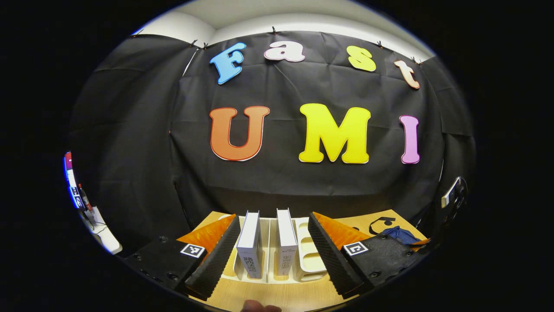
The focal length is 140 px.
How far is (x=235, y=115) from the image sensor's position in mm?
534

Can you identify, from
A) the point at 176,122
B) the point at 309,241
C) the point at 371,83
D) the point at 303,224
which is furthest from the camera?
the point at 176,122

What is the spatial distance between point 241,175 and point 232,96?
1.309 ft

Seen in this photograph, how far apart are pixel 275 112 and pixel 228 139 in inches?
9.10

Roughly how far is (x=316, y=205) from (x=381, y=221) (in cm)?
41.2

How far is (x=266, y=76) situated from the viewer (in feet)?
1.70

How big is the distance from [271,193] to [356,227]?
1.511 ft

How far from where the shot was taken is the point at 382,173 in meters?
0.50

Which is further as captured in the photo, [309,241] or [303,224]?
[303,224]

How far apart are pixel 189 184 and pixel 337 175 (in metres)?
0.72

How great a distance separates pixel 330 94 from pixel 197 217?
1.01 metres

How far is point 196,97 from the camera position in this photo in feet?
1.78

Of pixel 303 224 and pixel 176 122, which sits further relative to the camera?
pixel 176 122

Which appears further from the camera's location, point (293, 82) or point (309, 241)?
point (293, 82)

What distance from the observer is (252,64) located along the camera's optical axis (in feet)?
1.73

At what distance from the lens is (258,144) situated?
0.54 meters

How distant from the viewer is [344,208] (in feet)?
1.82

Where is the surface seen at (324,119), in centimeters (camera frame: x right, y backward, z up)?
(19.0, -49.6, 16.8)

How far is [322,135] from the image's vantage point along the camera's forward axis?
0.51m

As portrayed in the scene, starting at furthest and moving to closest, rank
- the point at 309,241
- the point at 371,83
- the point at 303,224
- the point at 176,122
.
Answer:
the point at 176,122 → the point at 371,83 → the point at 303,224 → the point at 309,241

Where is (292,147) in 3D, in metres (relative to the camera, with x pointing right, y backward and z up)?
(0.062, -0.527, 0.046)

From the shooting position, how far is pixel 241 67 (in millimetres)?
533

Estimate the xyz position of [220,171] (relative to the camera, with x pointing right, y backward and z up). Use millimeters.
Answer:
(-245, -565, -68)
